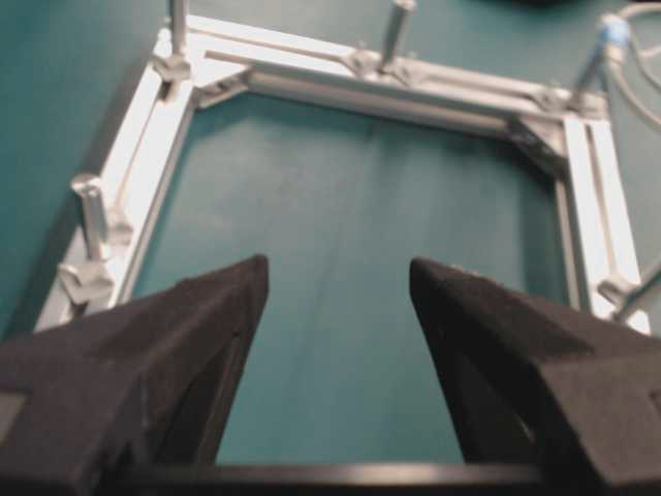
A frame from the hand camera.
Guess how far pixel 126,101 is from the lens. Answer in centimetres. It's about 43.2 cm away.
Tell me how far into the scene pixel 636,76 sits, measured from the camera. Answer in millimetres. That's 536 mm.
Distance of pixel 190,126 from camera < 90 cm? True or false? true
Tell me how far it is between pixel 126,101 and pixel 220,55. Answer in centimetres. Looks like 7.0 cm.
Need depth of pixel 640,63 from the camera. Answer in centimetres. Its depth is about 51.8 cm.
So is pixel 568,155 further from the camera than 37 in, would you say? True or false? false
